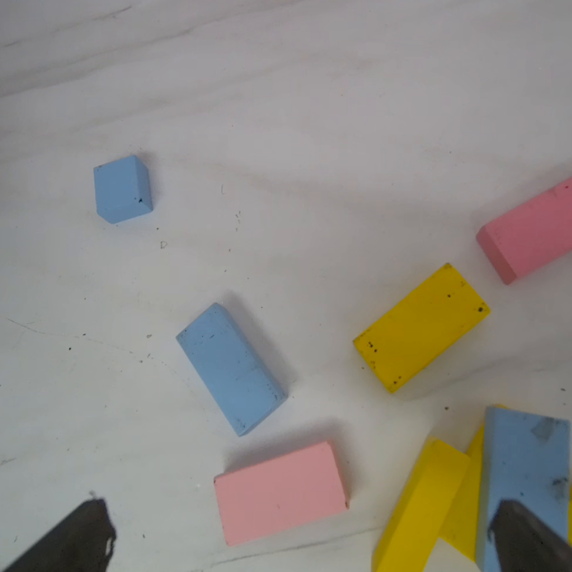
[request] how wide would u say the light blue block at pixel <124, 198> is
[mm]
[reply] 33
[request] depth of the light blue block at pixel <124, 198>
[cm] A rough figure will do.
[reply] 24
